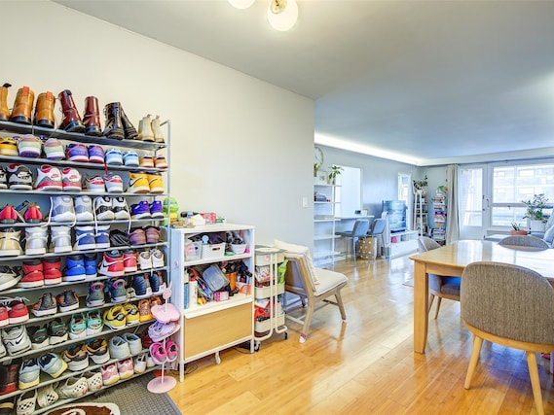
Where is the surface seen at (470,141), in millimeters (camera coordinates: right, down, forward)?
(3892, -1336, 5934)

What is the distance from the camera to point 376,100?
141 inches

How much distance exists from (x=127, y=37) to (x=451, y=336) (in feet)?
12.0

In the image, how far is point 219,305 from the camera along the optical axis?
206 cm

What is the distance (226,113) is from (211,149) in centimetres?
39

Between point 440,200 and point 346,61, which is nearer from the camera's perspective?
point 346,61

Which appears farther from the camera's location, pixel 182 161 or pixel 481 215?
pixel 481 215

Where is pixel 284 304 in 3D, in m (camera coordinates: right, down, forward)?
(0.08, 1.04, 3.08)

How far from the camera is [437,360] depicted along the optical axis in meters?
2.24

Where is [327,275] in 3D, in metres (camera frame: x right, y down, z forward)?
(0.50, 0.68, 2.88)

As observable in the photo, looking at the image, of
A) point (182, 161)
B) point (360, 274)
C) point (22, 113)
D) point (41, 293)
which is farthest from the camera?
point (360, 274)

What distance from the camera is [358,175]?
683 cm

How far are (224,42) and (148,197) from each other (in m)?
1.36

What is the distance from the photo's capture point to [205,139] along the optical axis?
2492 mm

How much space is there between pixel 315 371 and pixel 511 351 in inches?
66.8

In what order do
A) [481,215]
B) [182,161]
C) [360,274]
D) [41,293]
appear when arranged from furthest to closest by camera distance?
[481,215]
[360,274]
[182,161]
[41,293]

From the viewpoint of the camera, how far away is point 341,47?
2321 mm

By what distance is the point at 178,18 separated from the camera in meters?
1.96

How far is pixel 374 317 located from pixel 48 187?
119 inches

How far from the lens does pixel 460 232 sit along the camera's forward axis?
826 cm

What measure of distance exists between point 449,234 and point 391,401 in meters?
7.83

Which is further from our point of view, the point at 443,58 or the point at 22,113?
the point at 443,58

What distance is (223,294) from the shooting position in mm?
2128
